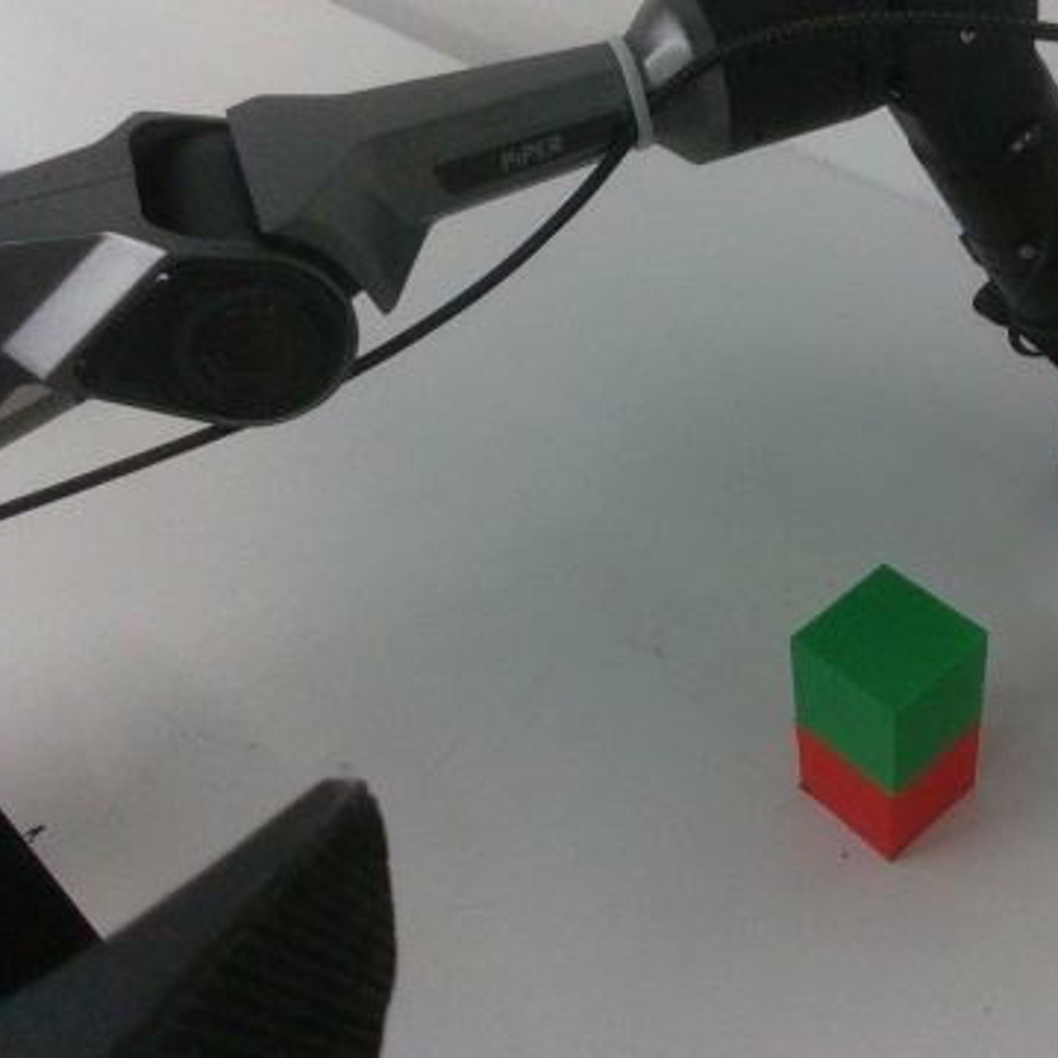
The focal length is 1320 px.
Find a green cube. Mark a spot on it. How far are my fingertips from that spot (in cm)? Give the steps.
Where the fingertips would meet: pixel (783, 893), depth: about 11.9 cm
Green cube: pixel (891, 650), depth: about 45.6 cm
Forward = object depth - fingertip depth = 45.6 - 11.9 = 33.7 cm
Right of the fingertips: about 5.8 cm
Down from the fingertips: about 0.8 cm
Distance = sqrt(forward^2 + right^2 + down^2) = sqrt(33.7^2 + 5.8^2 + 0.8^2) = 34.2 cm
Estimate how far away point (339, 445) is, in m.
0.709
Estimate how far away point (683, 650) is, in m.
0.593
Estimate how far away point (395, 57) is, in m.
1.041
